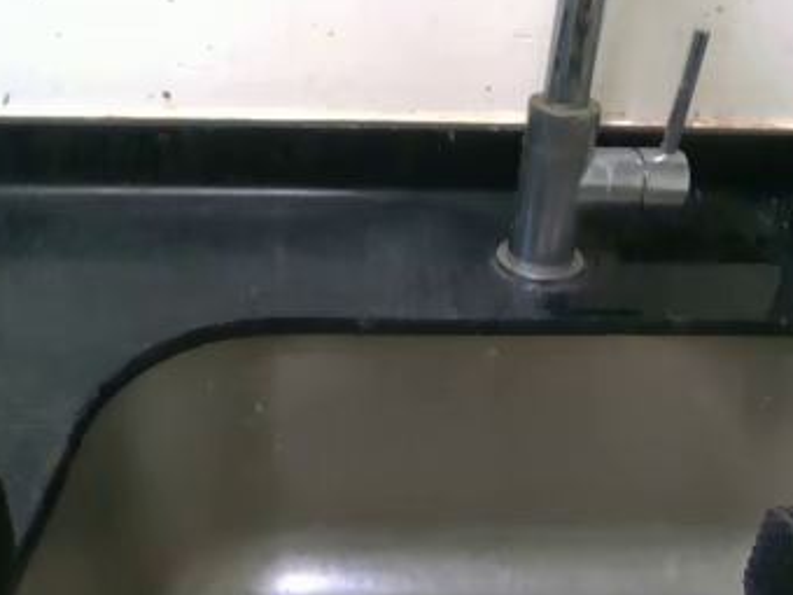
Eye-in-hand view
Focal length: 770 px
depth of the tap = 40.2 cm.
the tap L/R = Right.
